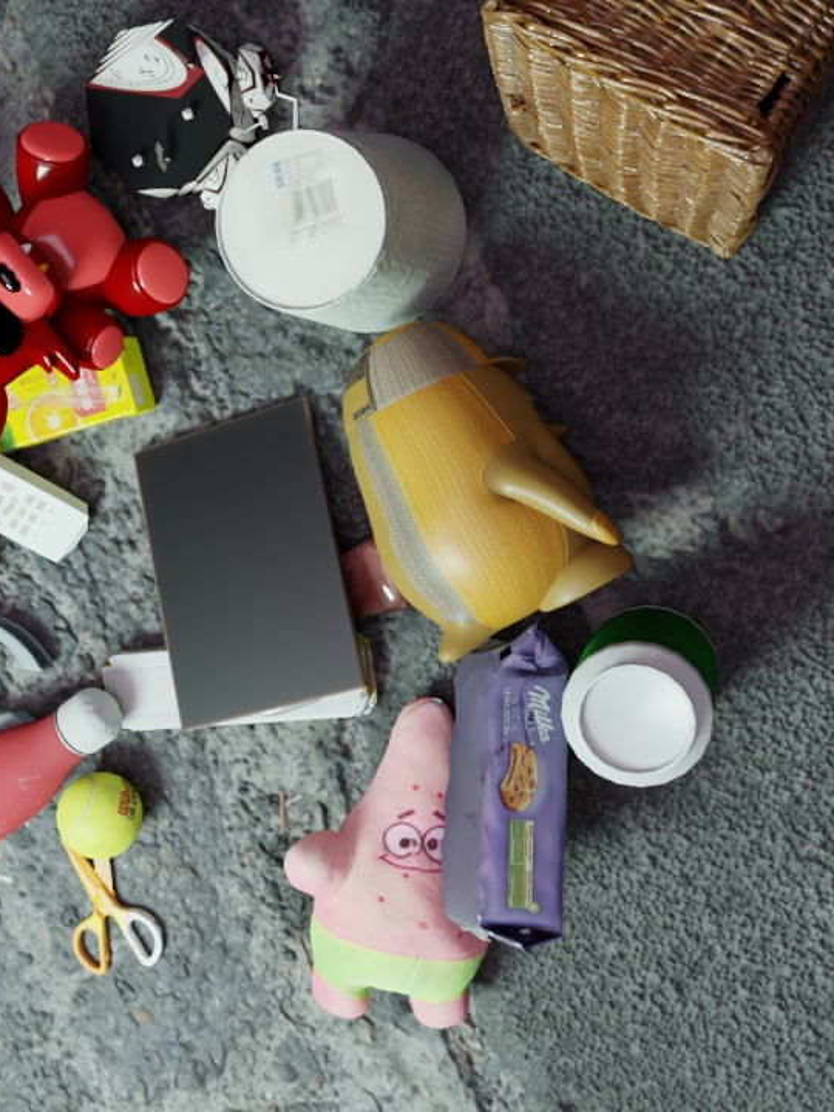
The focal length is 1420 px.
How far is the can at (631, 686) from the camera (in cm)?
88.9
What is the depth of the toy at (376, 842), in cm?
98.9
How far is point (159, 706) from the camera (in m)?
1.028
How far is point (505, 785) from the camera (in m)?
0.897
